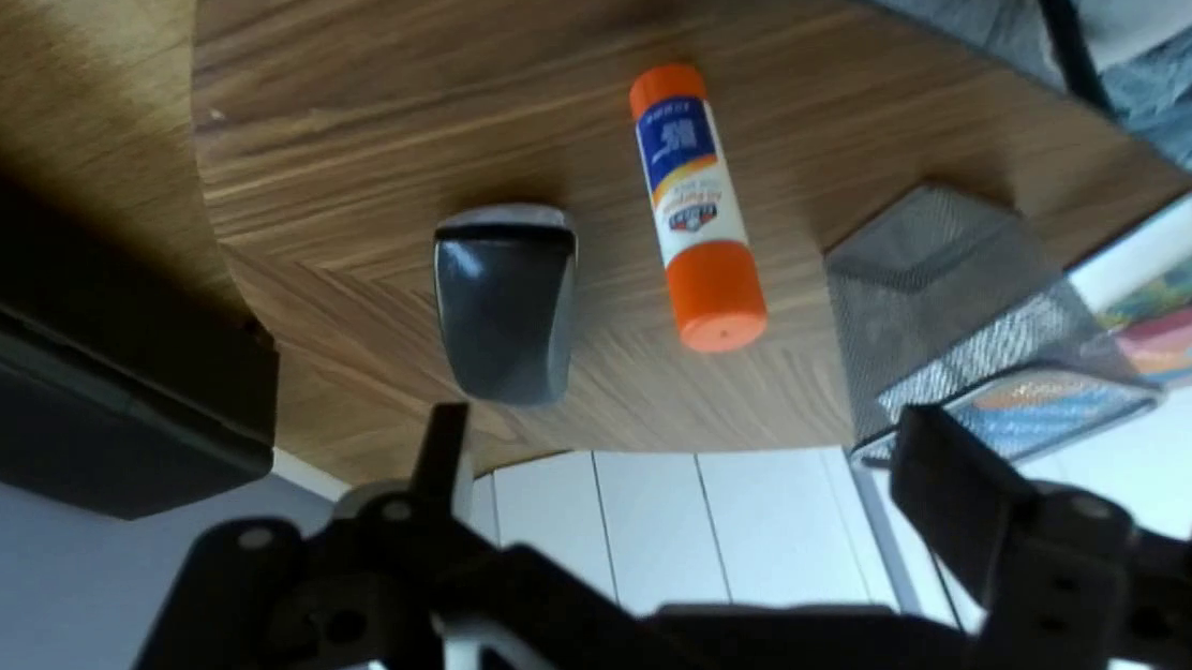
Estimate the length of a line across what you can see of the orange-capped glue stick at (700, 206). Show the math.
Real size ~ 2.7 cm
Edges: (654, 218), (735, 198)
Size in the image = sqrt((735 - 654)**2 + (218 - 198)**2) = 83 px
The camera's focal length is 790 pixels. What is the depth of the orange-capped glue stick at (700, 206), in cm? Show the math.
Distance = focal length * real size / size in the image = 790 * 2.7 / 83 = 25.7 cm
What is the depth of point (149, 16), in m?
1.202
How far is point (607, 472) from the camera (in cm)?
318.3
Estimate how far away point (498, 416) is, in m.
0.546
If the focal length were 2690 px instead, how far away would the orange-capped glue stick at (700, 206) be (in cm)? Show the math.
Distance = focal length * real size / size in the image = 2690 * 2.7 / 83 = 87.5 cm
